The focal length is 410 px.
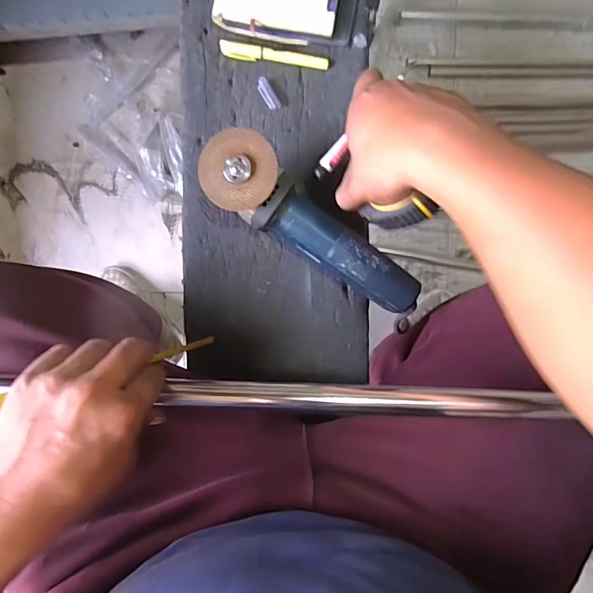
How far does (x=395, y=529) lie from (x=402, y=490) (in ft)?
0.12

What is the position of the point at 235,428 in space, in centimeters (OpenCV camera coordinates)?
(-6.1, 13.2, 39.2)

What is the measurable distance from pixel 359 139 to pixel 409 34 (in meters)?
0.77

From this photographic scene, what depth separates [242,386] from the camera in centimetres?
43.6

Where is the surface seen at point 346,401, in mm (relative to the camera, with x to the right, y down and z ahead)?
(51, 114, 432)

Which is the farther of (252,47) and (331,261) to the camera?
(252,47)

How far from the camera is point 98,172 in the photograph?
0.97 meters

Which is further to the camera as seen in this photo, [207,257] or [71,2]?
[71,2]

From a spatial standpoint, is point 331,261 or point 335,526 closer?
point 335,526

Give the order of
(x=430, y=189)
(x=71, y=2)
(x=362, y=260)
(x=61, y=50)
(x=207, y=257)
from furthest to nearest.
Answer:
(x=61, y=50)
(x=71, y=2)
(x=207, y=257)
(x=362, y=260)
(x=430, y=189)

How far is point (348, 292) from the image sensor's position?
56.5 cm

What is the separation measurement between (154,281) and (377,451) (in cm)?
74.5

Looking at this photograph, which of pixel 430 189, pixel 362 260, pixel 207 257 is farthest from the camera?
pixel 207 257

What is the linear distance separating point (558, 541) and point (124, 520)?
1.231ft

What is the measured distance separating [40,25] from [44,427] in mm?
917

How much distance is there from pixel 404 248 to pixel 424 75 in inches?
14.26

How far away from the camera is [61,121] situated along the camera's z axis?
0.95 metres

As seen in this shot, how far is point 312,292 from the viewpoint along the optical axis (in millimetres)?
562

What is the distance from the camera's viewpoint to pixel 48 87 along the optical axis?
0.95 meters

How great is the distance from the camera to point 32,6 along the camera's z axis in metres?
0.81

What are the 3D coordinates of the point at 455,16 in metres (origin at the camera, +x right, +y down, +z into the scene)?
(0.324, -0.573, 0.973)

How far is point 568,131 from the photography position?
0.93 m

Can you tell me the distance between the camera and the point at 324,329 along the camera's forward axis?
55.6 centimetres
